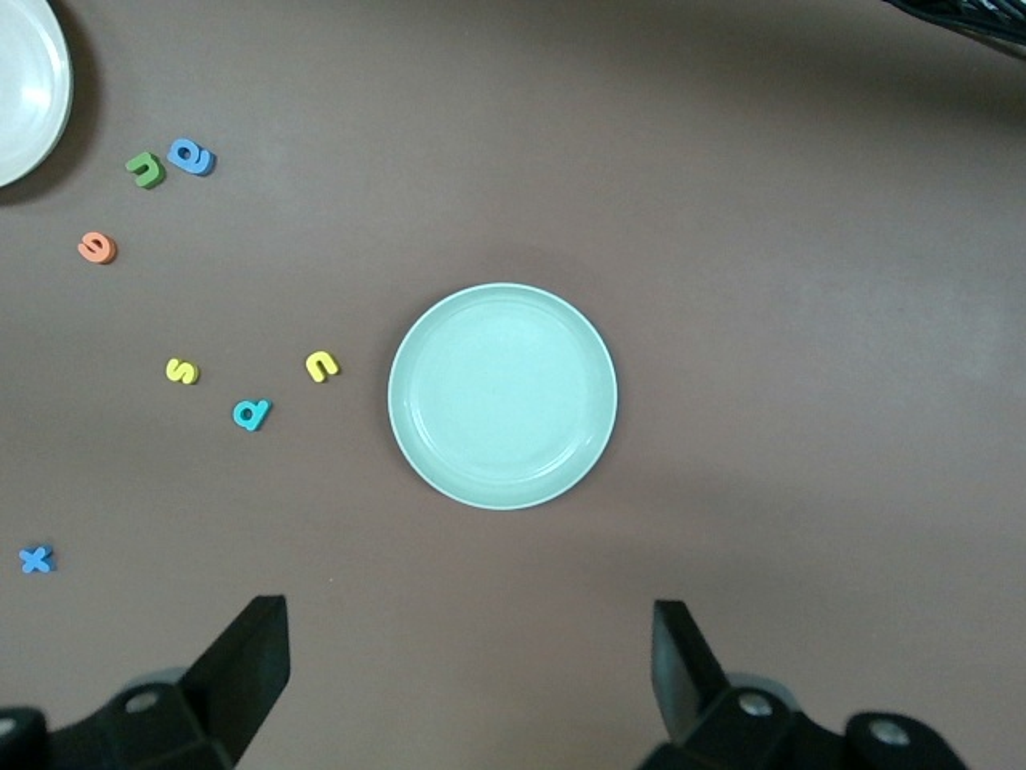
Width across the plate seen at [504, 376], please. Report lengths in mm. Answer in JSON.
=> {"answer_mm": 199}
